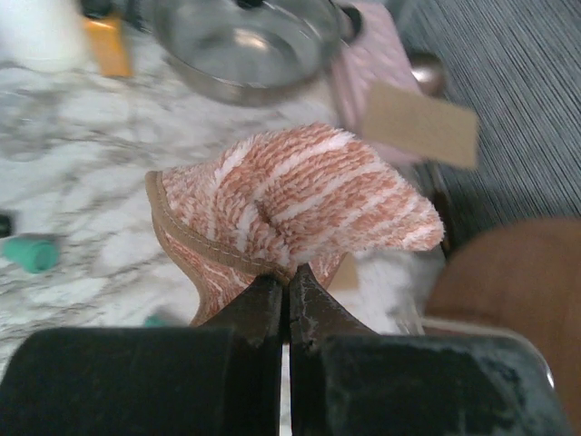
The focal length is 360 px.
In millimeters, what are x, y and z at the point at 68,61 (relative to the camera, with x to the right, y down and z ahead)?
(-312, -221, 490)

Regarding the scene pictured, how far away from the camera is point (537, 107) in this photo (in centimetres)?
41.0

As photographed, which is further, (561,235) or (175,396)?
(561,235)

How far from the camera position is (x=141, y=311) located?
1.248ft

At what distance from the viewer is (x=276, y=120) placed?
0.52 m

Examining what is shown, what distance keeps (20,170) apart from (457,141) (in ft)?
1.79

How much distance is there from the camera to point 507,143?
1.493 feet

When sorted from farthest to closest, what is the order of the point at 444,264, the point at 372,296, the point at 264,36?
the point at 264,36 → the point at 444,264 → the point at 372,296

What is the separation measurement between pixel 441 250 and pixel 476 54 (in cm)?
27.6

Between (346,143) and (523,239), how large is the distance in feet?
0.90

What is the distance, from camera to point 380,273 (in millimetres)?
443

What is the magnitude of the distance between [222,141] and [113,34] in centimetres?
18.9

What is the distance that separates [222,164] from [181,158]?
0.36 meters

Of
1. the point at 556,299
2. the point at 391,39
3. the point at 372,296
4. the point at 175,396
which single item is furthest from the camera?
the point at 391,39

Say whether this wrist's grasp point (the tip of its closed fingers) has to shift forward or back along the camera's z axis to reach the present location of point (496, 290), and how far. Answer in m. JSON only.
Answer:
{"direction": "forward", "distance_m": 0.183}

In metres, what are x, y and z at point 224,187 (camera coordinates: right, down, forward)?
(-0.025, -0.012, 0.133)

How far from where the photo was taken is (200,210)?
5.37 inches

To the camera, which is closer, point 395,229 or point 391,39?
point 395,229

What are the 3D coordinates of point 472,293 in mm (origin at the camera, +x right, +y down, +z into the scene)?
(178, 73, 350)

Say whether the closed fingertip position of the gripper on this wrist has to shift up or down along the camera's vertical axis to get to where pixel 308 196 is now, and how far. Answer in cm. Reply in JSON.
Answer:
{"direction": "up", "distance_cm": 2.6}

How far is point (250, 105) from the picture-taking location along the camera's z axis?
1.658ft

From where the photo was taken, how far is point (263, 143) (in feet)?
0.43

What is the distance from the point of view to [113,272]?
1.290 ft

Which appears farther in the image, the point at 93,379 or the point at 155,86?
the point at 155,86

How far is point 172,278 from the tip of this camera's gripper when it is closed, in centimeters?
28.7

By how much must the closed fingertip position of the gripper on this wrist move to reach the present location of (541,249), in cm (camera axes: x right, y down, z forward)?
(22.3, 0.7, 15.9)

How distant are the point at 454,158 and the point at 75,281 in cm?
46.4
